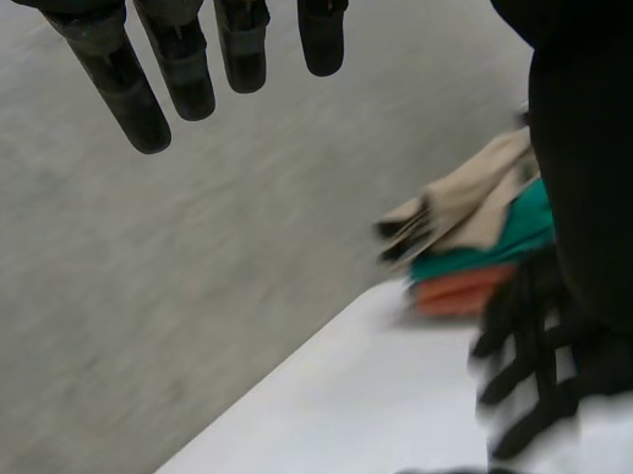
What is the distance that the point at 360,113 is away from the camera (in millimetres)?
1059

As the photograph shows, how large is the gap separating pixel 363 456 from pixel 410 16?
1.154 m

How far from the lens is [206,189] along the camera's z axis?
0.772 metres

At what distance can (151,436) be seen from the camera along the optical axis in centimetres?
64.2

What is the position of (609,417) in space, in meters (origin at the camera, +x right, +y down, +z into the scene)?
(0.227, 0.139, 0.353)

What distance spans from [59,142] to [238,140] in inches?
11.00

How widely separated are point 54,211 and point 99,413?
26.3cm

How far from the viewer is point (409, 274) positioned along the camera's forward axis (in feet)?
2.088

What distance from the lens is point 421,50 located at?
4.181 ft

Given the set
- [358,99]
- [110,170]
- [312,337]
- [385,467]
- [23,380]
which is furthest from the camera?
[358,99]

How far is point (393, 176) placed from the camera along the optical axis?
43.16 inches

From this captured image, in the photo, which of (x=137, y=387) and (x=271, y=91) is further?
(x=271, y=91)

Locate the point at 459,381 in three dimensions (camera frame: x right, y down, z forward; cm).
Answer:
(15.0, 15.1, 48.9)

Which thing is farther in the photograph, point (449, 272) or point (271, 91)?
point (271, 91)

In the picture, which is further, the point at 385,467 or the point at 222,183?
the point at 222,183

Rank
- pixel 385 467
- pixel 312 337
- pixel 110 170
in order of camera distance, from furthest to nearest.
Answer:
pixel 312 337 → pixel 110 170 → pixel 385 467

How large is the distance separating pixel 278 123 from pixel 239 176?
14.7 cm

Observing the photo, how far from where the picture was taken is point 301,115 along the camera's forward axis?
0.942 meters

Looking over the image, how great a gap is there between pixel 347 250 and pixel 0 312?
0.580 m

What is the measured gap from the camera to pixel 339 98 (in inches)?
40.37

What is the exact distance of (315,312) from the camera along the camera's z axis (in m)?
0.868

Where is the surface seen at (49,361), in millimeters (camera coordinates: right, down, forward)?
(-322, 151, 584)

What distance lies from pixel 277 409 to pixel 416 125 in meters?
0.813
